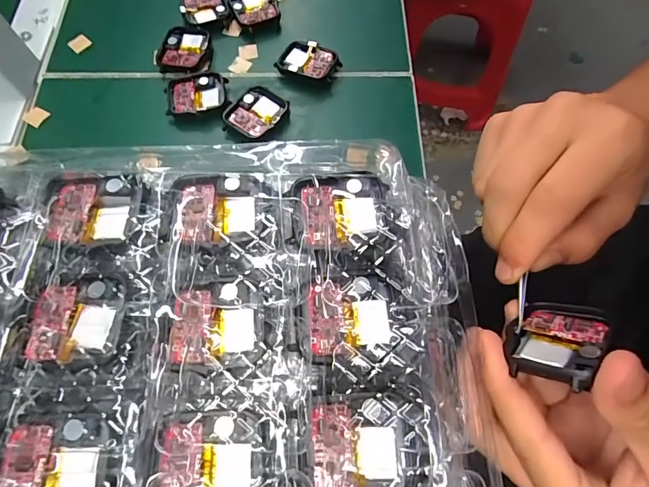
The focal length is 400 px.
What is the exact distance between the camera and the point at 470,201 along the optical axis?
1.118 metres

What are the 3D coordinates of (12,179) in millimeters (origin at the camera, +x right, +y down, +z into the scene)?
(-141, -29, 178)

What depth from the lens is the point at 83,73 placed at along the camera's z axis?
12.36 inches

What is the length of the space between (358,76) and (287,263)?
8.20 inches

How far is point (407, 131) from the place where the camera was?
0.949 ft

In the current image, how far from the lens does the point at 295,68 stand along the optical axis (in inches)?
12.35

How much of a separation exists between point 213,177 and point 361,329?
97mm

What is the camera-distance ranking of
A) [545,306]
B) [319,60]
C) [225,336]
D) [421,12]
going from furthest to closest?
[421,12], [319,60], [545,306], [225,336]

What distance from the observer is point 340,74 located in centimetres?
32.2

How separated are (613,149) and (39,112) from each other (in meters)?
0.372

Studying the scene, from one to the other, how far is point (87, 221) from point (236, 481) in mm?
124

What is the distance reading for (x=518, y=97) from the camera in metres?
1.232

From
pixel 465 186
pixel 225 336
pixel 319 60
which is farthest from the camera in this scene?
pixel 465 186

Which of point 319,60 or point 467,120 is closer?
point 319,60

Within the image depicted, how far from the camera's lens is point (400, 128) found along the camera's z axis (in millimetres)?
293

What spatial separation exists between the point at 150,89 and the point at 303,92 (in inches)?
4.73

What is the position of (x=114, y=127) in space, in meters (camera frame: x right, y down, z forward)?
(-0.159, -0.088, 0.300)

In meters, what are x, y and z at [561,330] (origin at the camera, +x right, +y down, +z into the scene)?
(0.104, 0.038, 0.180)

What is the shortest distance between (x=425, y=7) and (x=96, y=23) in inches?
31.55

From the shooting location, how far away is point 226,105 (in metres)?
0.295

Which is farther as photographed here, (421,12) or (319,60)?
(421,12)

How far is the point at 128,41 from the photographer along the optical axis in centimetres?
33.2

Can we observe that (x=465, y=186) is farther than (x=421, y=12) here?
Yes
